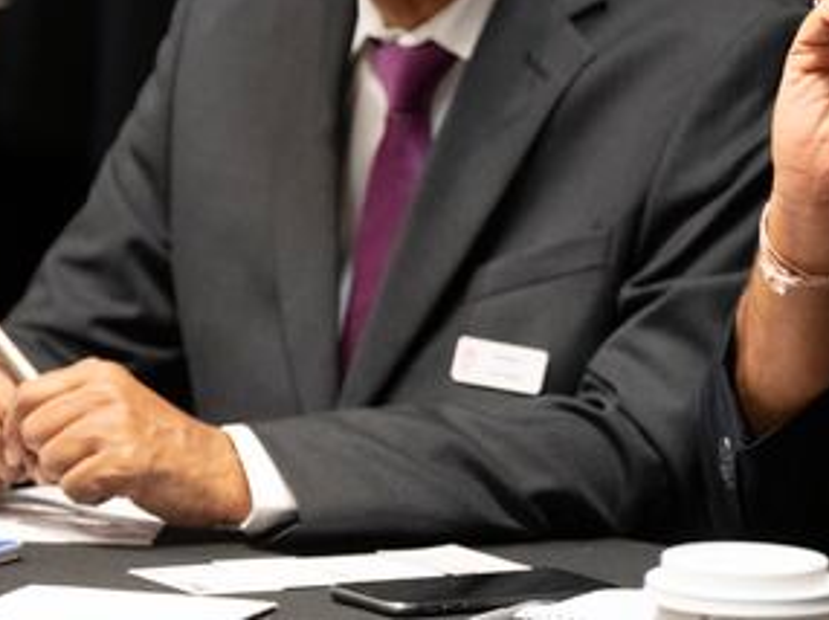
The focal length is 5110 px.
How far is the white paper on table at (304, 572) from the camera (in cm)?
412.0
